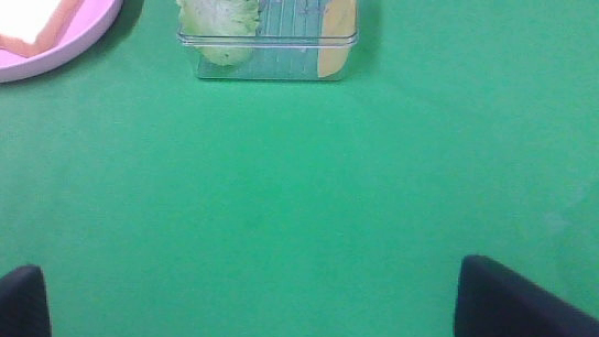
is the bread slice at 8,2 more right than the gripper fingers no
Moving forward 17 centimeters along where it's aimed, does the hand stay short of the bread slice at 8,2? yes
